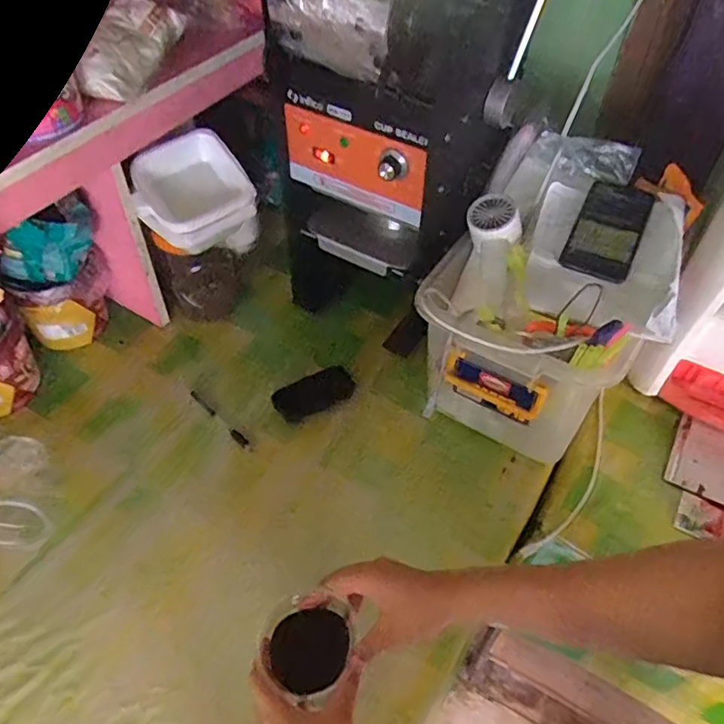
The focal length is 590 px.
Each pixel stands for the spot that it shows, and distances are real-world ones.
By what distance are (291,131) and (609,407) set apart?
56.4 centimetres

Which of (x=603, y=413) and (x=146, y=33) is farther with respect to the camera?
(x=603, y=413)

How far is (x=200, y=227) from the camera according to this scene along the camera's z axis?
74.8 cm

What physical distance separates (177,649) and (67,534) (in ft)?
0.673

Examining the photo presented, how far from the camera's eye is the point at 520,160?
30.05 inches

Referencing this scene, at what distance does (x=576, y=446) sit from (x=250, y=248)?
56.8cm

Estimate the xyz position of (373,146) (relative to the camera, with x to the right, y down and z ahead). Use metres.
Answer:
(0.013, -0.241, 0.660)

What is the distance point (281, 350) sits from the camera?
0.876 metres

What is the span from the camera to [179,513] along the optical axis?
2.379 feet

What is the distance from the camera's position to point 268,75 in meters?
0.666

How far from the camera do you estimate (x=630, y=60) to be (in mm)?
952

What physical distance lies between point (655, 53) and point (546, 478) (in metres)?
0.708

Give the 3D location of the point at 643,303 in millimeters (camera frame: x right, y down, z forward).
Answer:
(300, -62, 631)

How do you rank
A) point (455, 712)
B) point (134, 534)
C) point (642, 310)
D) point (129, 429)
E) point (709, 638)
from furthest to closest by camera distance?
point (455, 712), point (129, 429), point (134, 534), point (642, 310), point (709, 638)

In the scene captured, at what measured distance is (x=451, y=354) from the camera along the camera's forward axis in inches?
26.13

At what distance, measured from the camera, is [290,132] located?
724 mm

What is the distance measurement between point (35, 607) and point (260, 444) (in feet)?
0.997

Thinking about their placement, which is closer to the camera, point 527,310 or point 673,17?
point 527,310

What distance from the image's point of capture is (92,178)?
75.8 centimetres

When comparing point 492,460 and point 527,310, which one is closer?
point 527,310

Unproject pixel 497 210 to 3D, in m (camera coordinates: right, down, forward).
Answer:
(0.154, -0.172, 0.669)

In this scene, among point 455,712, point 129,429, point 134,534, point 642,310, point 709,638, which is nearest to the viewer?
point 709,638

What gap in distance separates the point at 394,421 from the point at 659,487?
1.167 ft
